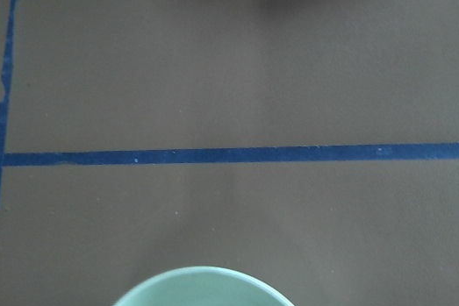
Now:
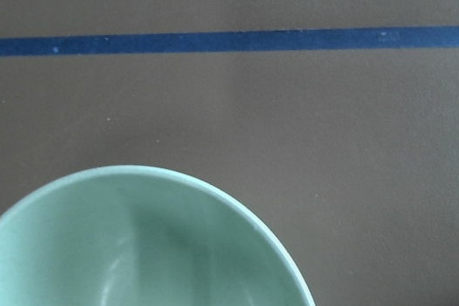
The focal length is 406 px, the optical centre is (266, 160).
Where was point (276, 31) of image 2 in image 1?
[299, 146]
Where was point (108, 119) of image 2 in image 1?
[176, 213]
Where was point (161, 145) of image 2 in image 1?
[217, 233]
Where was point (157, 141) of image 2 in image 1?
[213, 230]
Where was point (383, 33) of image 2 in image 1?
[379, 149]
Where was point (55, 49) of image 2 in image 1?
[136, 160]
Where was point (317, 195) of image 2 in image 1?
[333, 271]
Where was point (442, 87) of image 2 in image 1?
[425, 189]
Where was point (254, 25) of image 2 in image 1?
[283, 142]
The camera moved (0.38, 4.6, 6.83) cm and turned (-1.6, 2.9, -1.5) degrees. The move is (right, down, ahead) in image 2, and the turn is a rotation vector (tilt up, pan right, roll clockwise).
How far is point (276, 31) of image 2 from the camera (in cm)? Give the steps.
In image 1: (299, 146)
Lens distortion: small
With the camera's turn undone = (299, 146) rotated by (1.6, -2.9, 1.5) degrees = (279, 135)
Parallax in y = 135 - 31 = 104 px
Pixels from centre = 135 - 160 = -25 px
Depth = (focal length * move down - pixels from centre * move ahead) / parallax = (406 * 4.6 - (-25) * 6.83) / 104 = (1867.6 - (-170.75)) / 104 = 2038.35 / 104 = 19.6 cm
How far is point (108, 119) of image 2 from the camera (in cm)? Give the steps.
In image 1: (176, 213)
Lens distortion: small
With the camera's turn undone = (176, 213) rotated by (1.6, -2.9, 1.5) degrees = (153, 199)
Parallax in y = 199 - 119 = 80 px
Pixels from centre = 199 - 160 = 39 px
Depth = (focal length * move down - pixels from centre * move ahead) / parallax = (406 * 4.6 - 39 * 6.83) / 80 = (1867.6 - 266.37) / 80 = 1601.23 / 80 = 20.0 cm
